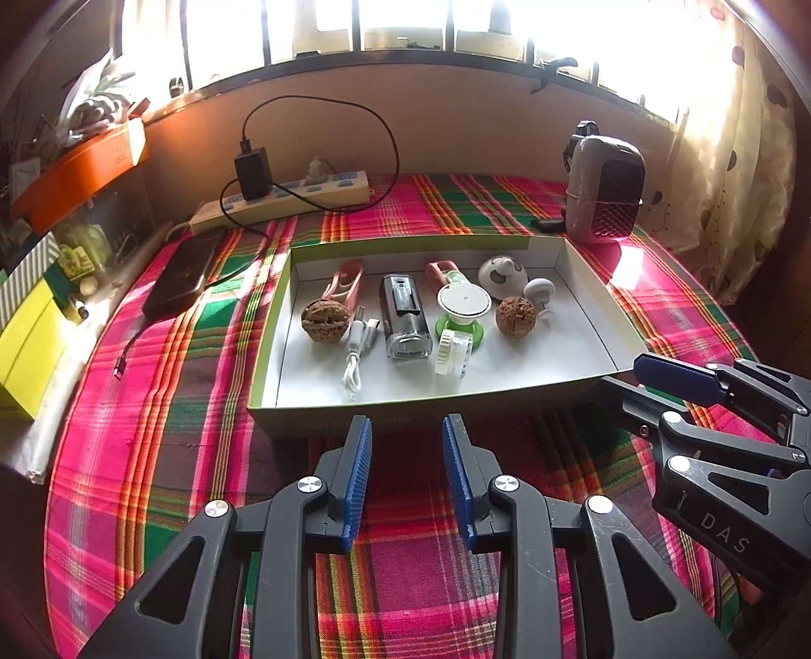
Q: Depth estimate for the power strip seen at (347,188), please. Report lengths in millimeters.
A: 352 millimeters.
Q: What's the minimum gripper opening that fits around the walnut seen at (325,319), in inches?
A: 1.2 inches.
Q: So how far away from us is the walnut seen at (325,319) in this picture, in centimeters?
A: 19.2 centimeters.
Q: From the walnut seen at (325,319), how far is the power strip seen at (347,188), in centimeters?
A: 24.1 centimeters.
